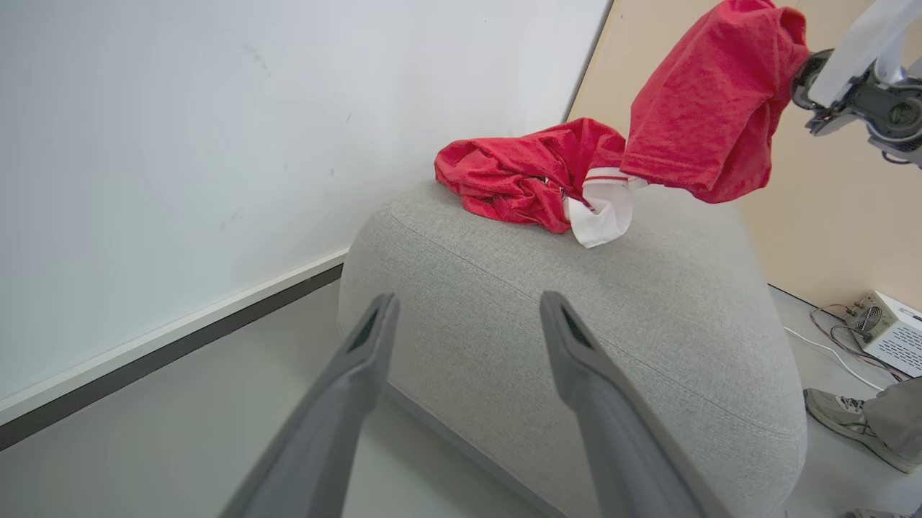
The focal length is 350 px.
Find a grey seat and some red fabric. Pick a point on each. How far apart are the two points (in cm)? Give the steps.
Grey seat: pixel (664, 288), depth ≈ 38.7 cm
Red fabric: pixel (494, 170), depth ≈ 41.9 cm
Gap across the image ≈ 23.4 cm
Depth gap = 41.9 - 38.7 = 3.2 cm
Distance = √(gap across the image² + depth gap²) = √(23.4² + 3.2²) = 23.6 cm
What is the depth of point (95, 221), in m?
0.372
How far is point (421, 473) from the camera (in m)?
0.507
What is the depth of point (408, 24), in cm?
60.1
